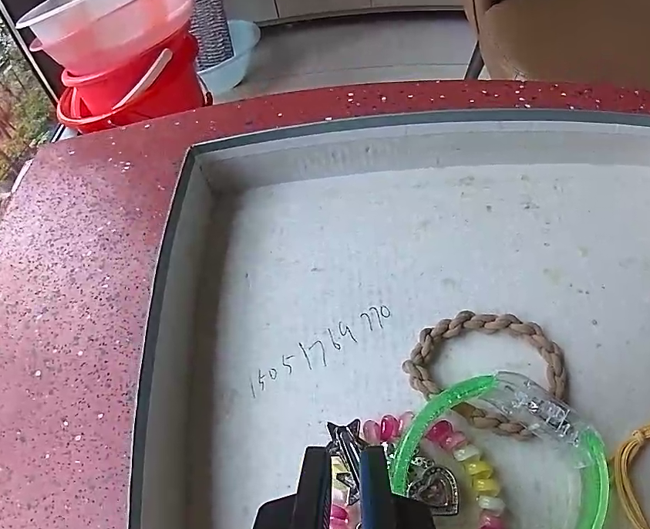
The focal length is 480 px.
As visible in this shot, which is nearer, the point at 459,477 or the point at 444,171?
the point at 459,477

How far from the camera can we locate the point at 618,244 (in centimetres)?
19.2

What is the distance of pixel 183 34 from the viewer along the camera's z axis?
0.855m

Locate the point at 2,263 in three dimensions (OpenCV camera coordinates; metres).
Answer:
(-0.206, -0.009, 0.255)

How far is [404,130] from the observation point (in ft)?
0.707

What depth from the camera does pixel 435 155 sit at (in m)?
0.226

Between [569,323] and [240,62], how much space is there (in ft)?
4.219

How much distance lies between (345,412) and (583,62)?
21.31 inches

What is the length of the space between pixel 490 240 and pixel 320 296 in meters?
0.079

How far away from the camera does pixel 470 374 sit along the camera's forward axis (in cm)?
16.8

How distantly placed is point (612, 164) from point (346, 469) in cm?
20.7

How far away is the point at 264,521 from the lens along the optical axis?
8.5 centimetres

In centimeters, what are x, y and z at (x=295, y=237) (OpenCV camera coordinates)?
(-1.3, -1.3, 21.8)

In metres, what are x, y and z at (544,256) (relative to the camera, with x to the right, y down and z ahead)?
(0.096, -0.006, 0.193)

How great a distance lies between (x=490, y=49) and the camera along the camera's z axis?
54.6 centimetres

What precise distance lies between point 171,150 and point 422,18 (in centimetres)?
139.2

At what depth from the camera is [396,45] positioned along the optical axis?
1301 millimetres

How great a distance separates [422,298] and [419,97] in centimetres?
14.8

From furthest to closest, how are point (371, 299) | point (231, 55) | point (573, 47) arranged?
point (231, 55), point (573, 47), point (371, 299)

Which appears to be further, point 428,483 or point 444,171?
point 444,171

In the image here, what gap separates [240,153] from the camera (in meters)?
0.224

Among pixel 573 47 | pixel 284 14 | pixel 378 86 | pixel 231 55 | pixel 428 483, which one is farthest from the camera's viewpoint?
pixel 284 14
